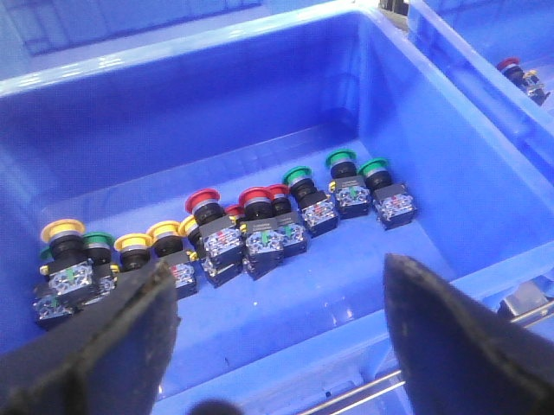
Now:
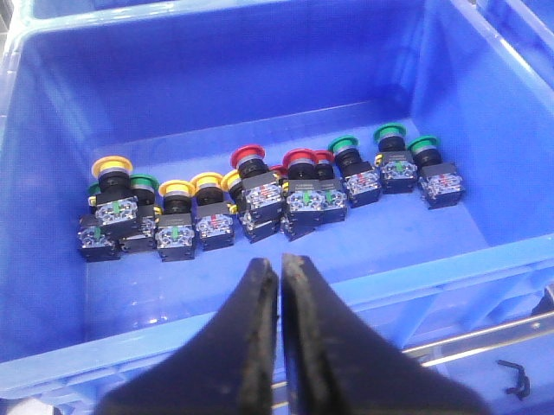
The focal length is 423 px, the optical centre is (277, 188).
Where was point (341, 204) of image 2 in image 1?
[301, 237]
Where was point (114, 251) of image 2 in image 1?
[74, 316]
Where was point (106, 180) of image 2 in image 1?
[57, 246]
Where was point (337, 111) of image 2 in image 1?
[288, 140]
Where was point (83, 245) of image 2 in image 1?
[40, 317]
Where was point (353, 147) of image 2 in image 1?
[307, 177]
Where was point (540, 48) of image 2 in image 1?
[469, 69]
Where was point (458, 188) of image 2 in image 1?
[410, 207]
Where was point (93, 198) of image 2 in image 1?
[45, 267]
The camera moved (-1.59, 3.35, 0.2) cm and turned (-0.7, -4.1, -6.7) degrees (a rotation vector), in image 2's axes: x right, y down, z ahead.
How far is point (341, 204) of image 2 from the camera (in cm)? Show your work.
Same point in image 1: (301, 237)
Lens distortion: small
Without the rotation = (301, 237) rotated by (0.7, 4.1, 6.7) degrees = (326, 236)
Disparity in y = 236 - 204 = 32 px
Pixels from centre = 236 - 188 = 48 px
Depth = (focal length * move down - pixels from centre * move ahead) / disparity = (423 * 3.35 - 48 * 0.2) / 32 = (1417.05 - 9.6) / 32 = 1407.45 / 32 = 44.0 cm
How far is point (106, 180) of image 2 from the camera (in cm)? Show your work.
Same point in image 1: (57, 246)
Lens distortion: small
Without the rotation = (57, 246) rotated by (0.7, 4.1, 6.7) degrees = (90, 215)
Disparity in y = 215 - 180 = 35 px
Pixels from centre = 215 - 188 = 27 px
Depth = (focal length * move down - pixels from centre * move ahead) / disparity = (423 * 3.35 - 27 * 0.2) / 35 = (1417.05 - 5.4) / 35 = 1411.65 / 35 = 40.3 cm
